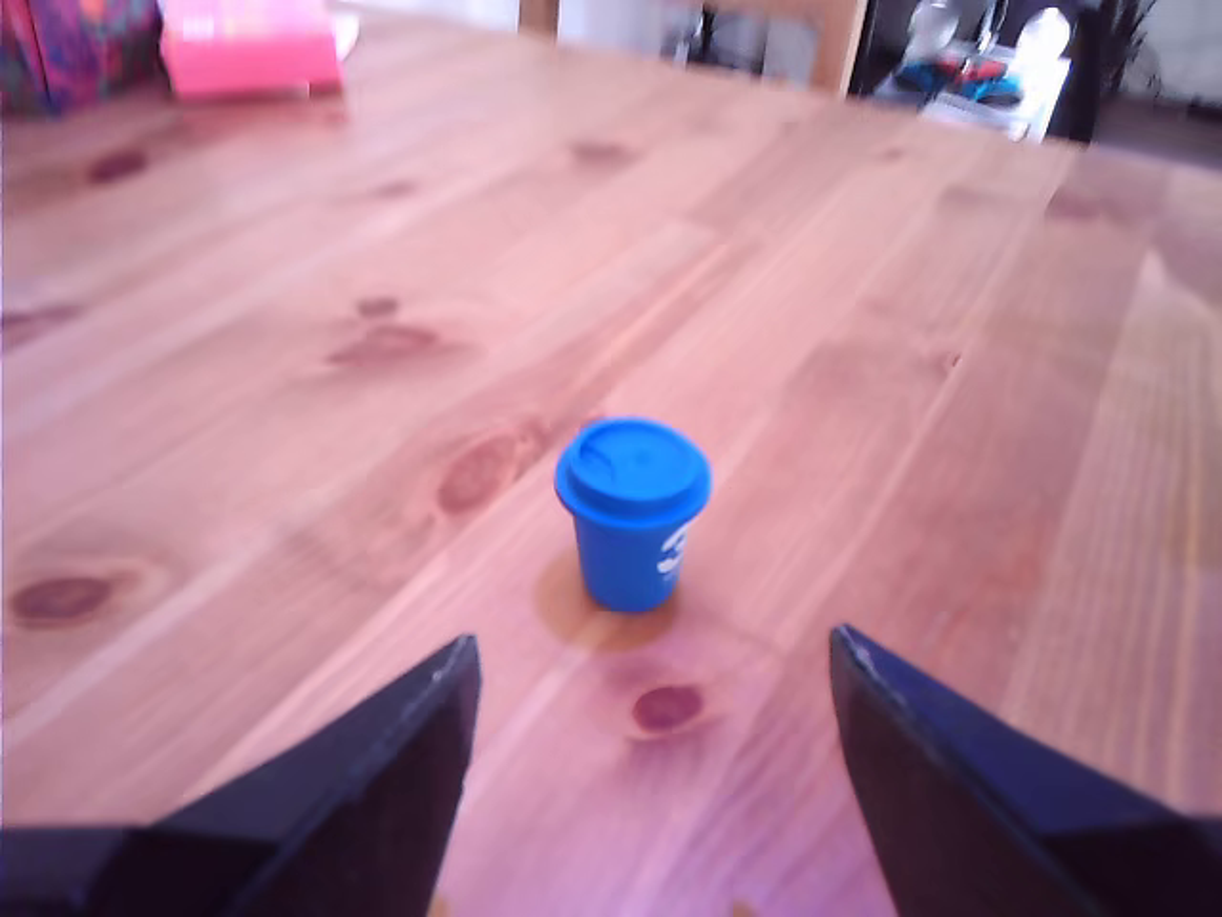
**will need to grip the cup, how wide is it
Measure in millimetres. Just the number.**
31

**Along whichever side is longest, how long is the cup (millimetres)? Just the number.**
46

